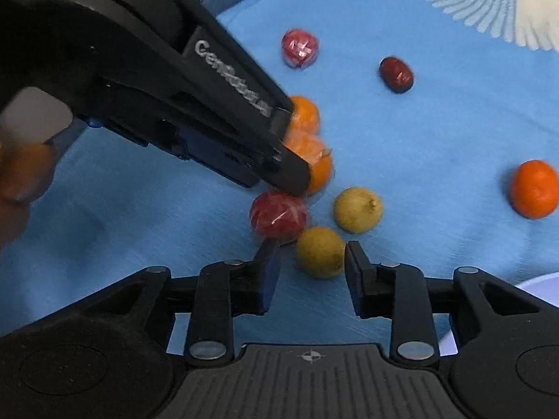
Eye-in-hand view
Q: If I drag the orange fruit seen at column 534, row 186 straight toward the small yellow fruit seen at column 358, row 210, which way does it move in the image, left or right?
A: left
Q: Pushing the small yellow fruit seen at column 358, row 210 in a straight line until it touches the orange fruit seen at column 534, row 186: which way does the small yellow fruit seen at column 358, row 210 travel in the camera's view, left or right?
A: right
